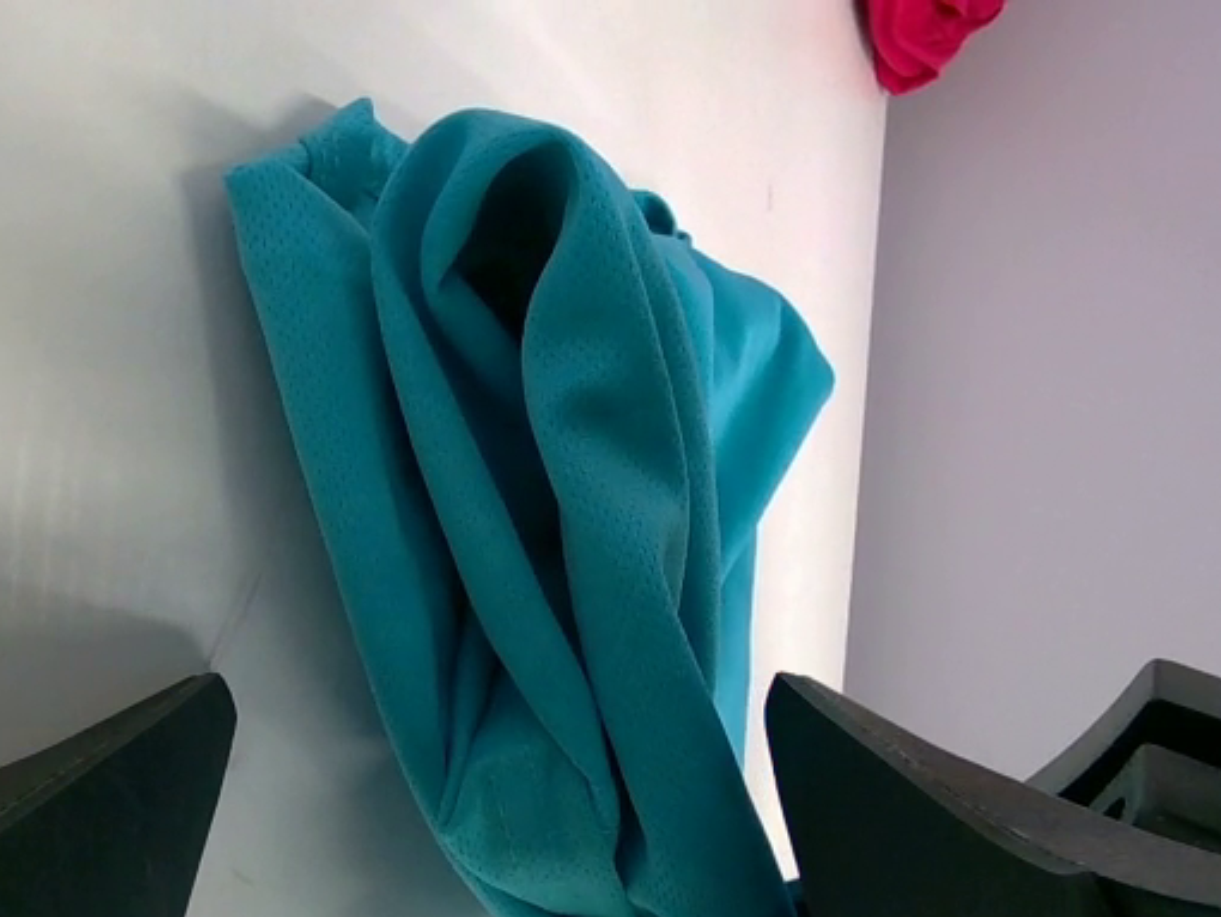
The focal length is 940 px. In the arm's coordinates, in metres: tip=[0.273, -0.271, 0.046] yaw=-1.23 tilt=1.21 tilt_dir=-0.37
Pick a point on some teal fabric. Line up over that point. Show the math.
Teal fabric: pixel (551, 413)
Spot straight below the gripper: (299, 674)
Error right in the picture ~ -0.023 m (as if seen from straight overhead; perspective puts the point's pixel right of the landing spot)
Error up in the picture ~ 0.042 m
Picture right, in the arm's axes = (cos(yaw), sin(yaw)) = (cos(-1.23), sin(-1.23)) = (0.334, -0.942)
Picture up, in the arm's axes = (-sin(yaw), cos(yaw)) = (0.942, 0.334)
Move = error right * picture right + error up * picture up = -0.023 * (0.334, -0.942) + 0.042 * (0.942, 0.334) = (0.032, 0.036) m
New position = tip + move = (0.273, -0.271) + (0.032, 0.036) = (0.305, -0.235) m
Length of the move = sqrt(0.032**2 + 0.036**2) = 0.048 m
Lined up already (within 0.02 m)? 0.048 >= 0.02, so no
